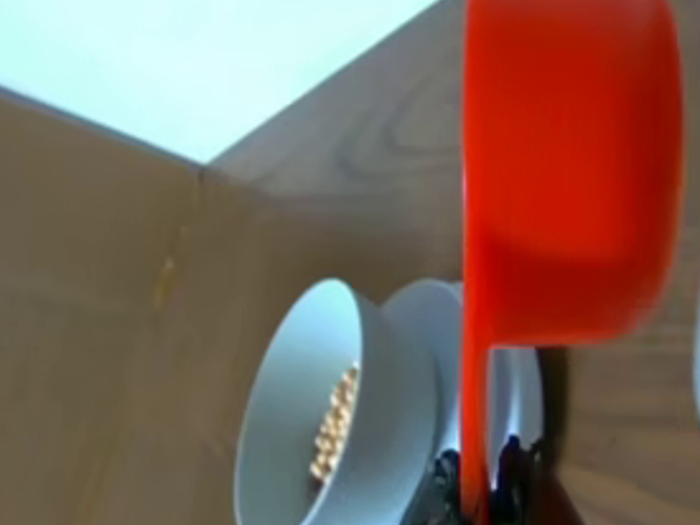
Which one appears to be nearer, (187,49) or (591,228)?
(591,228)

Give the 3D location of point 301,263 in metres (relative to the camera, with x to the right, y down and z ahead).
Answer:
(-0.037, 0.001, 0.688)

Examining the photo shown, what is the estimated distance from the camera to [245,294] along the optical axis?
2.622ft

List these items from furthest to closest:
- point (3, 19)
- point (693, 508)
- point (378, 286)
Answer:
1. point (3, 19)
2. point (378, 286)
3. point (693, 508)

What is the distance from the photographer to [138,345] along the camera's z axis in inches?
44.32

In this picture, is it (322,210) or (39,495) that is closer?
(322,210)

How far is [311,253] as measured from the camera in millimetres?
673

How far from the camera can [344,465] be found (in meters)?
0.31

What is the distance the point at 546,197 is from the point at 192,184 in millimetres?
1109

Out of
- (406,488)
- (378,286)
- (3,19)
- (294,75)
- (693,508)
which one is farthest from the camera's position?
(3,19)

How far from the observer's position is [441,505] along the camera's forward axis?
87mm

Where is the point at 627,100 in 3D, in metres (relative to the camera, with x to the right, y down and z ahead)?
(0.033, -0.019, 0.095)

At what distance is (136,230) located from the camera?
3.739 ft

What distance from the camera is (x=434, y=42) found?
0.59 m

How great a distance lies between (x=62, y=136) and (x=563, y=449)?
3.059 ft

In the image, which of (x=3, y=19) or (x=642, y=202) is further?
(x=3, y=19)

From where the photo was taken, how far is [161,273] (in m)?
1.15

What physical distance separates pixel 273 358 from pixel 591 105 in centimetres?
33.7

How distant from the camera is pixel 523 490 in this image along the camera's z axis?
8.2 cm

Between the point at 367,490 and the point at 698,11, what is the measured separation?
24.5 cm

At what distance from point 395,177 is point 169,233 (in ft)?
2.11

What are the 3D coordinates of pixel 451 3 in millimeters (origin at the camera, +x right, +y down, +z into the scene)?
(74, -186, 583)

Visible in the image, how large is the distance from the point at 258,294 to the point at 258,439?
35.1 centimetres
